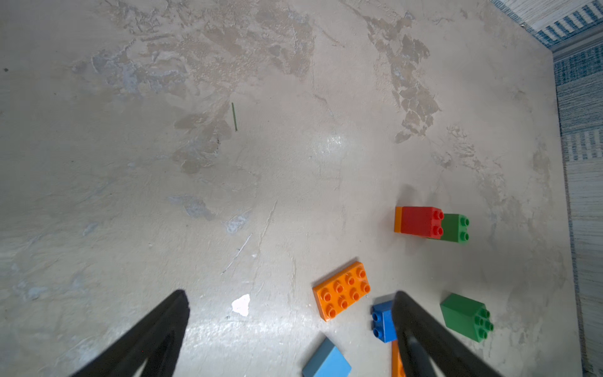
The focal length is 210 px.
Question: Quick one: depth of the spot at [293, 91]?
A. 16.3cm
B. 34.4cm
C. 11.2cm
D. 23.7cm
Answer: D.

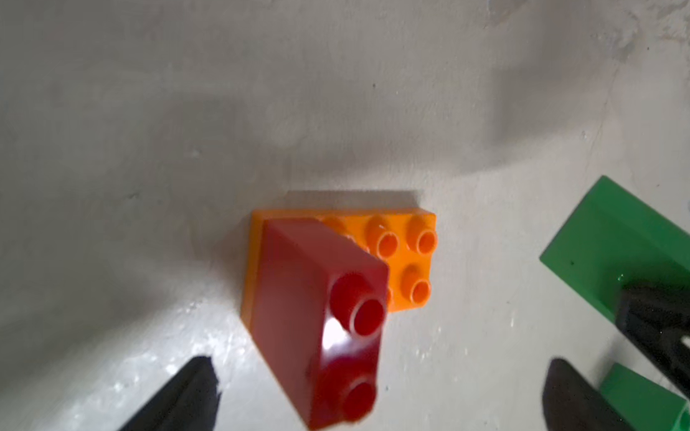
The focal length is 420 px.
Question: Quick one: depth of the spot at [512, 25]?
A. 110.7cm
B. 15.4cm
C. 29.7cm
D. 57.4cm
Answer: B.

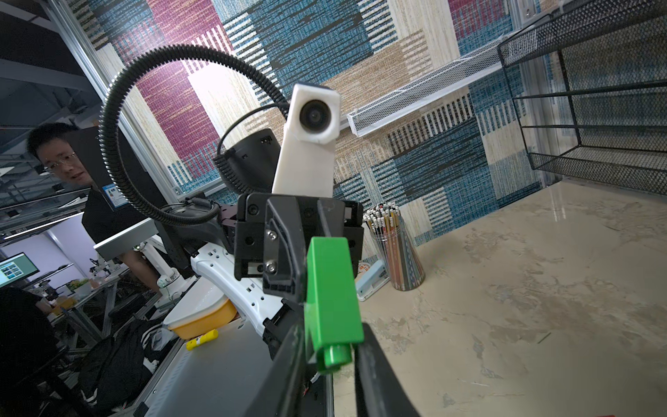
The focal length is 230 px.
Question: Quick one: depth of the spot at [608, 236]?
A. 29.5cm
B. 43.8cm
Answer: B.

